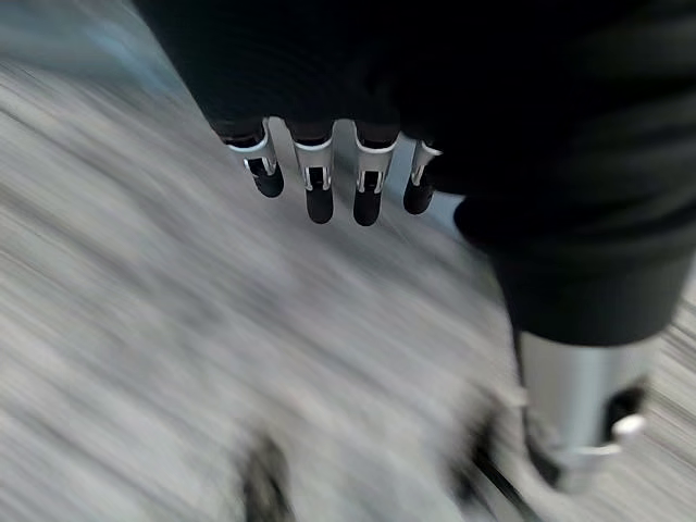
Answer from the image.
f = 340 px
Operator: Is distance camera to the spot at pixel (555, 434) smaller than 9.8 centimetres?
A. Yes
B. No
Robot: B
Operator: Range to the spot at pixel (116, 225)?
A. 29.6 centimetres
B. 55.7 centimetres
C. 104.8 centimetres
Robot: B
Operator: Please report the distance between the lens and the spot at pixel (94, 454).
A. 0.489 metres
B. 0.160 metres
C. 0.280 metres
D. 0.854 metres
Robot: A
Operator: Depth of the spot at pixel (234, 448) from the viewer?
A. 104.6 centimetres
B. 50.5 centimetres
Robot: B
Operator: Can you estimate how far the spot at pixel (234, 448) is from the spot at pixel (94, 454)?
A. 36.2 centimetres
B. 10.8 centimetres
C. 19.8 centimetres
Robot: C
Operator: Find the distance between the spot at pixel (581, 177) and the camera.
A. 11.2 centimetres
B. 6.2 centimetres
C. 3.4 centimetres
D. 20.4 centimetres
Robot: B
